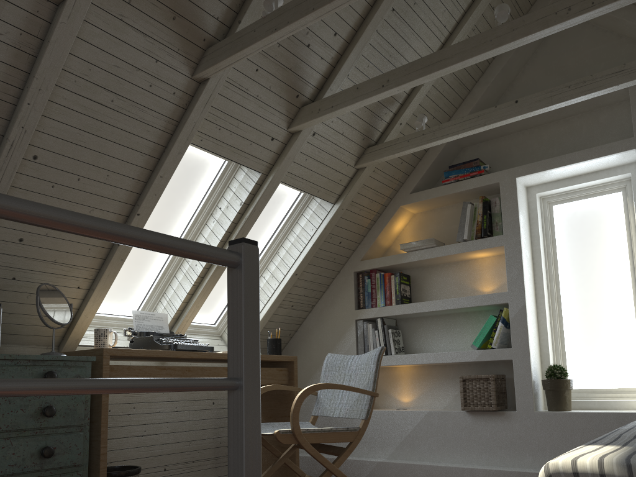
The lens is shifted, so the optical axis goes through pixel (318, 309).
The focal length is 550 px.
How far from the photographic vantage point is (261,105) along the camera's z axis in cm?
252

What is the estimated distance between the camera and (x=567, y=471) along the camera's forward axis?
1129 mm

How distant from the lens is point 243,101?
2.45 metres

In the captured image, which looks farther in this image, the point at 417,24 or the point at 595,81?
the point at 417,24

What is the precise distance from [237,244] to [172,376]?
6.77 feet

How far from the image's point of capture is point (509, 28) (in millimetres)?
2055

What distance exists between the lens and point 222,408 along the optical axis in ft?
11.8

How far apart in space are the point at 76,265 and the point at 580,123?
283cm

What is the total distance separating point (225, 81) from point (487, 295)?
1.84 meters

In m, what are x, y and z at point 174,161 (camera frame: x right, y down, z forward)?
(-0.63, -0.65, 2.39)

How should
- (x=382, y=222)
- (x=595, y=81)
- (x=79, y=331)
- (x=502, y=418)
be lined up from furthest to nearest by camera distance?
(x=382, y=222), (x=502, y=418), (x=79, y=331), (x=595, y=81)

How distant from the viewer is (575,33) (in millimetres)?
3208

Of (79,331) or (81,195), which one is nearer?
(81,195)

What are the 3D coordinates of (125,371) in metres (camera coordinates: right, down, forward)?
(-0.87, 0.28, 2.48)

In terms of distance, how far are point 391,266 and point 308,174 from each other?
3.05 ft

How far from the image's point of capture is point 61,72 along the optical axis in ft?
6.32

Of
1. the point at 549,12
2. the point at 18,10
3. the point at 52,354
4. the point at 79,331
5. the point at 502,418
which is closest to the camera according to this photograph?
the point at 18,10

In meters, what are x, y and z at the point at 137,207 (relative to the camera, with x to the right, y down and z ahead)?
(-0.81, -0.46, 2.45)

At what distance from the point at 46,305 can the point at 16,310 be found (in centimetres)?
32

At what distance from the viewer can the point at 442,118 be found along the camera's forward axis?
337 cm

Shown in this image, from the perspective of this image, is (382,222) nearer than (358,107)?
No

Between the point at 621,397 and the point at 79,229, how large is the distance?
3.11 meters

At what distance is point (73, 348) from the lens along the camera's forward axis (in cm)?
277
